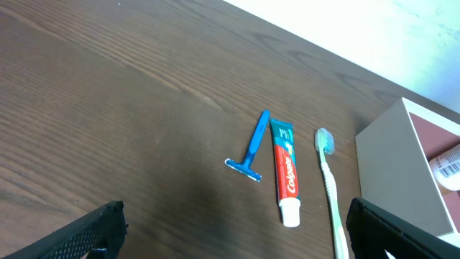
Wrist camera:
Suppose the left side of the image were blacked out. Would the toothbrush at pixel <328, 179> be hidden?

no

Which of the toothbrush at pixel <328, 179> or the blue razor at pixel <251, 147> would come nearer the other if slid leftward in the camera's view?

the toothbrush

